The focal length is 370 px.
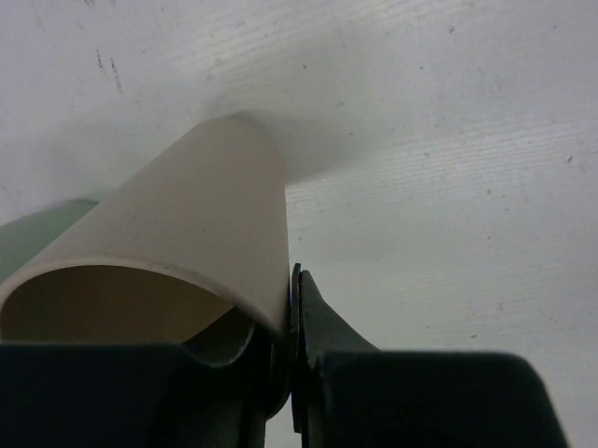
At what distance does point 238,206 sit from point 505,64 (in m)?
0.161

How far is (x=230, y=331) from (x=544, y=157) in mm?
202

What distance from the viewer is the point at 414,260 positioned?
0.799 ft

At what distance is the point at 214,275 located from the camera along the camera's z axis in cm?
8.7

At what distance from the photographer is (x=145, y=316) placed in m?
0.140

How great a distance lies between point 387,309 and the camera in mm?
265

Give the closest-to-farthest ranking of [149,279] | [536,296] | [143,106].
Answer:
[149,279] → [143,106] → [536,296]

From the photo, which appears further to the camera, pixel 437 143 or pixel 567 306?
pixel 567 306

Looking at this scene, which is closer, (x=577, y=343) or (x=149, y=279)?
(x=149, y=279)

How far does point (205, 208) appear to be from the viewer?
0.358ft

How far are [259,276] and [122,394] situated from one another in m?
0.064

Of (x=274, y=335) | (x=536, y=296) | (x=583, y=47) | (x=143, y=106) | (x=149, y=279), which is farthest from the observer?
(x=536, y=296)

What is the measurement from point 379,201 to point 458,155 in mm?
52

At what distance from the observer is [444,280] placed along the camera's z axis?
0.247 meters

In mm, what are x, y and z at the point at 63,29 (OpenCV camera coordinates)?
(-139, -114, 207)

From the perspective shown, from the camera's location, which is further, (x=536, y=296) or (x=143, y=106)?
(x=536, y=296)

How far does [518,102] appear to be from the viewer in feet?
0.629

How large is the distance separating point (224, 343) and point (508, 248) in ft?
0.693

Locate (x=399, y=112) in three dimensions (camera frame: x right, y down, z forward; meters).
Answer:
(0.053, -0.064, 0.202)

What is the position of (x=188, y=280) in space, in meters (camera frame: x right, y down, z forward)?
(-0.027, 0.013, 0.085)

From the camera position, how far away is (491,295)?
24.7 cm

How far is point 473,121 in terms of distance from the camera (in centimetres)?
19.9
